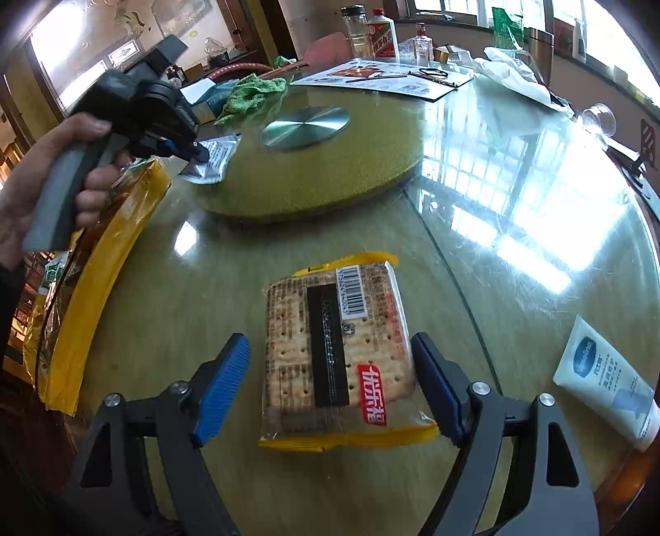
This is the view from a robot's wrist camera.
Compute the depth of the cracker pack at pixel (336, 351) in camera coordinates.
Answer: approximately 0.103 meters
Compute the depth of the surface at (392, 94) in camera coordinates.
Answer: approximately 0.302 meters
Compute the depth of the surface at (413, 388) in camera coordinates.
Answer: approximately 0.088 meters
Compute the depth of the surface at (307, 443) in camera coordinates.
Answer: approximately 0.086 meters
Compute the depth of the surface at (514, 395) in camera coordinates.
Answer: approximately 0.110 meters
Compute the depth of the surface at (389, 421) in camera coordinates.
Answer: approximately 0.084 meters
